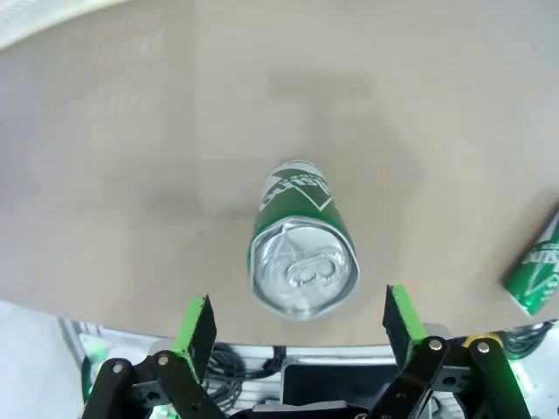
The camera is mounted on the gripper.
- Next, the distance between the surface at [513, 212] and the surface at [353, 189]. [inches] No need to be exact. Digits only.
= 7
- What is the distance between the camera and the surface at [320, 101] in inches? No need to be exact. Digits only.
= 9
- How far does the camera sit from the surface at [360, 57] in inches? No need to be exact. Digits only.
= 9
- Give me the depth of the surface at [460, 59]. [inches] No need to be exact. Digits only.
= 9
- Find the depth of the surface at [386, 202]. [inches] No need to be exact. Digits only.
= 10
